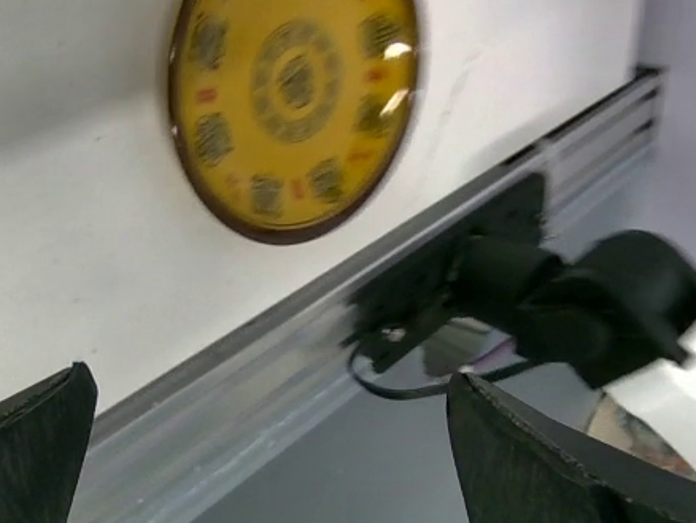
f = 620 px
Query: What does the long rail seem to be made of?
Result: Silvery metal, likely aluminum
Query: How far into the scene is the metal rail seen at (264, 383), counting from the camera?
Result: 0.359 m
Query: the spot at (288, 266) or the spot at (406, 296) nearer to camera
Result: the spot at (288, 266)
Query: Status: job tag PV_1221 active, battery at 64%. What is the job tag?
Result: The job tag is PV_1221.
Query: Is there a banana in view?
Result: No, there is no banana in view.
Query: What's the distance to the spot at (684, 78) from the camera position?
Result: 0.575 m
Query: What's the spatial distance between the spot at (688, 430) and the metal rail seen at (264, 383)?
Result: 0.235 m
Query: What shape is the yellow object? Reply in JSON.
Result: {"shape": "round"}
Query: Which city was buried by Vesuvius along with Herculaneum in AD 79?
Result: Pompeii was buried along with Herculaneum when Vesuvius erupted in AD 79.
